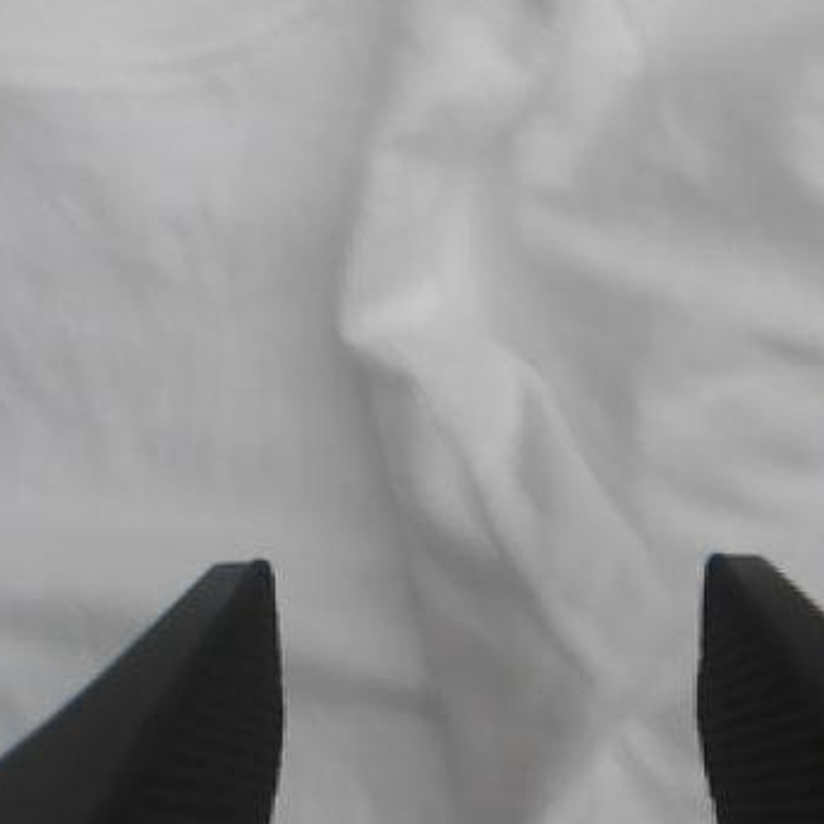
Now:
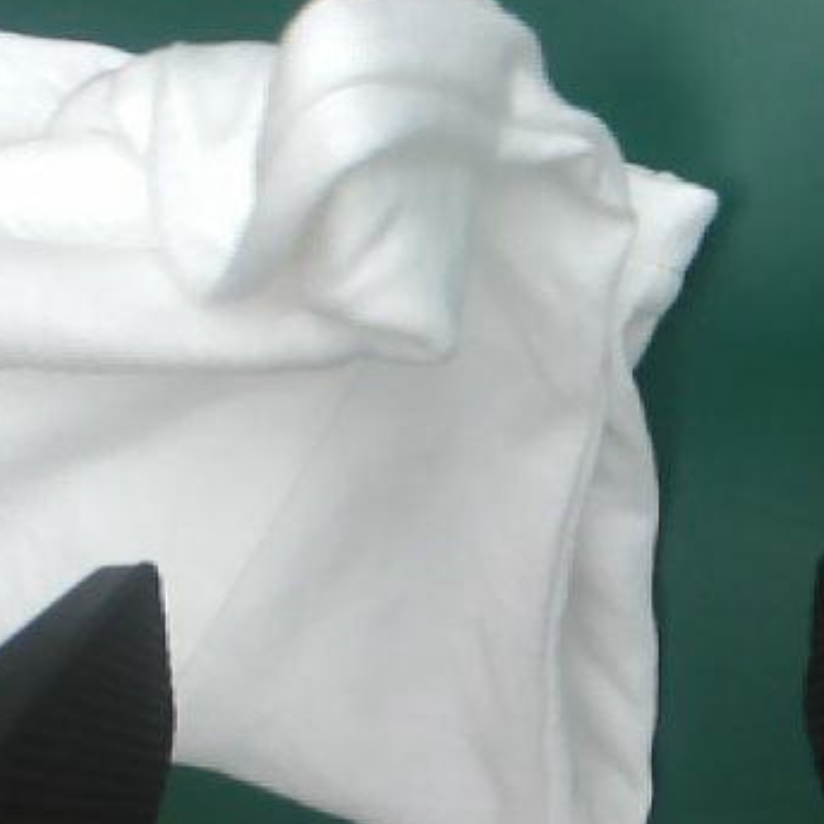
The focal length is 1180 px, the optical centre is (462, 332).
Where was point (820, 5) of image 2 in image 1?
out of view
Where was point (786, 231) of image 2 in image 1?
out of view
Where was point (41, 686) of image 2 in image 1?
on the gripper
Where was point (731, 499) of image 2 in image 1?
out of view
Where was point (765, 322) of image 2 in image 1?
out of view
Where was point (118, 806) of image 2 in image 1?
on the gripper
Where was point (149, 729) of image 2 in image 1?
on the gripper
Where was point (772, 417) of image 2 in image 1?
out of view
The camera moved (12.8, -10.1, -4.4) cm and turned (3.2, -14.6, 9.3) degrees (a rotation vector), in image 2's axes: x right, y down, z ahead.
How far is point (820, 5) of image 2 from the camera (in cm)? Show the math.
Match in image 1: out of view, so can't triangulate
Depth ≈ 16.9 cm
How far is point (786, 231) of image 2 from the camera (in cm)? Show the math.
Match in image 1: out of view, so can't triangulate
Depth ≈ 17.5 cm
